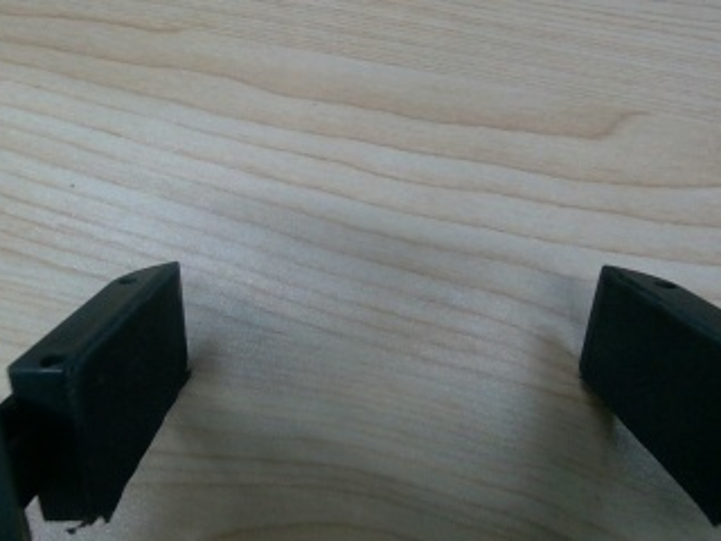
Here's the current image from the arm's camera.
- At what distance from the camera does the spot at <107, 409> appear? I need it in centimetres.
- Estimated at 6.3 centimetres.
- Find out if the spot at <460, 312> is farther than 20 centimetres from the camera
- no
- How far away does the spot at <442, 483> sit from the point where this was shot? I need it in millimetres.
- Looks like 91 millimetres.
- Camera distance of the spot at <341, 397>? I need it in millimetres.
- 97 millimetres or so.
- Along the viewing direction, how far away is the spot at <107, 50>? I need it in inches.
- Approximately 5.6 inches.
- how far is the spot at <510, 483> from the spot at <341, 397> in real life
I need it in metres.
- Looks like 0.035 metres.
